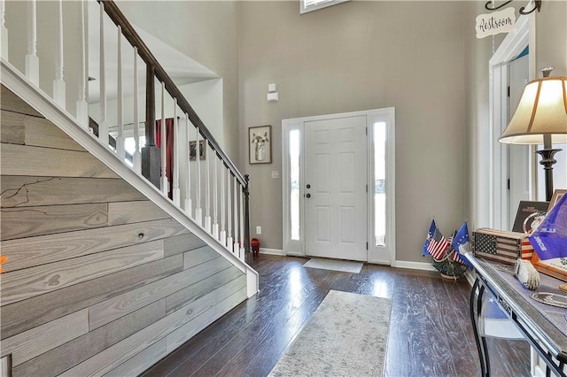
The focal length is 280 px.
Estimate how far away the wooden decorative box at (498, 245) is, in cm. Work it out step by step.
Edge pixels: (471, 243), (533, 251)
Physical size ≈ 24.1 cm
Size in pixels = √((533 − 471)² + (251 − 243)²) = 63 px
Depth = focal length × physical size ÷ size in pixels = 280 × 24.1 ÷ 63 = 107.1 cm
